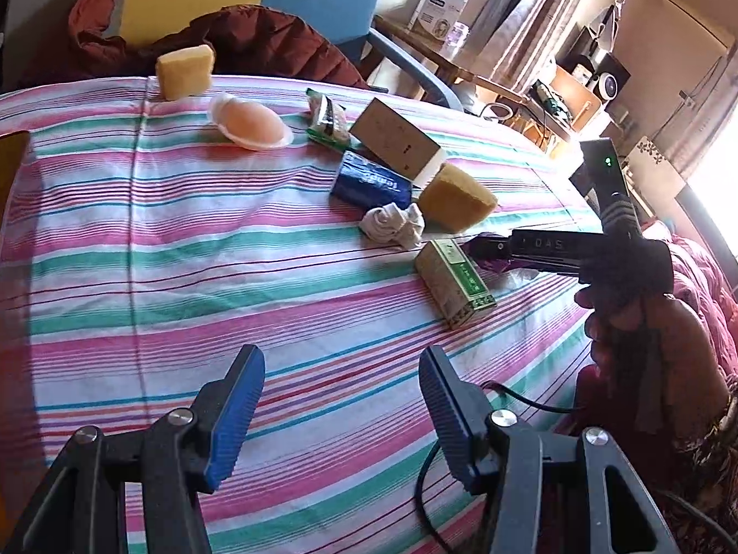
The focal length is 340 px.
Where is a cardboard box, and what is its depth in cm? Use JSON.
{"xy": [456, 288], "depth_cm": 25.1}
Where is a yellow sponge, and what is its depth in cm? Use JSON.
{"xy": [453, 201], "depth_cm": 31.5}
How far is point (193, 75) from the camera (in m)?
0.314
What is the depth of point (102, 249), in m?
0.190
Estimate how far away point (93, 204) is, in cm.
20.7
